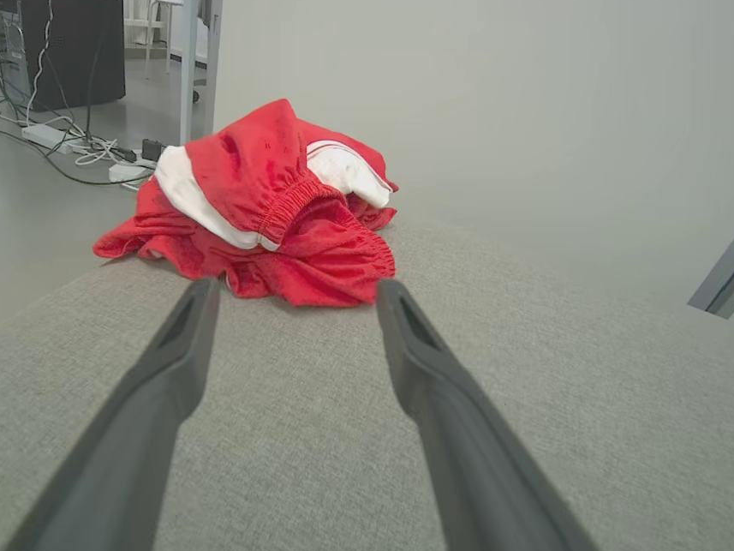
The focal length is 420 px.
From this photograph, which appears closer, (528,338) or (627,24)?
(528,338)

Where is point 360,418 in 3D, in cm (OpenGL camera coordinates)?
(-0.4, -7.7, -23.1)

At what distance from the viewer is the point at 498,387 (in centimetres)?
26.9

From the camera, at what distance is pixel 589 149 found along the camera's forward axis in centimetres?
70.5

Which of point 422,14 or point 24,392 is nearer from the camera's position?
point 24,392

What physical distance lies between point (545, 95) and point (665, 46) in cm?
16.0

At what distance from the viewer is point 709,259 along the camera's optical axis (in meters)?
0.712

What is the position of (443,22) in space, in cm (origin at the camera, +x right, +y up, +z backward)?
(12.6, 41.7, -69.9)

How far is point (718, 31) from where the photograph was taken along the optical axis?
59.3 centimetres

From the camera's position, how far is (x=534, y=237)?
31.03 inches

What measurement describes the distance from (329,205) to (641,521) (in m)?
0.266

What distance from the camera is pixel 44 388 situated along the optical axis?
0.686ft

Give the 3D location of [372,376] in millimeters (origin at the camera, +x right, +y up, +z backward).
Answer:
(3, -60, -256)

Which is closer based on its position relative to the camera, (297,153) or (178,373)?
(178,373)

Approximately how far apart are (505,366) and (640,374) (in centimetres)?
10.4

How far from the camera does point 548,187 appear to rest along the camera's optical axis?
74.7 centimetres

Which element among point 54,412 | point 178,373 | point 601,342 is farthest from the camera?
point 601,342

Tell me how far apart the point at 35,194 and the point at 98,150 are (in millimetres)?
348

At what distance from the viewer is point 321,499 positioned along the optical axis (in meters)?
0.194

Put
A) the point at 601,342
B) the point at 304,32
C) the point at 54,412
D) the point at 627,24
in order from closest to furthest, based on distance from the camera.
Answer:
1. the point at 54,412
2. the point at 601,342
3. the point at 627,24
4. the point at 304,32

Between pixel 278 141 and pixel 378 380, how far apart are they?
0.177 m

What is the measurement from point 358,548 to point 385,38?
2.532 ft

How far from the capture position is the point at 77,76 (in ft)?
4.938
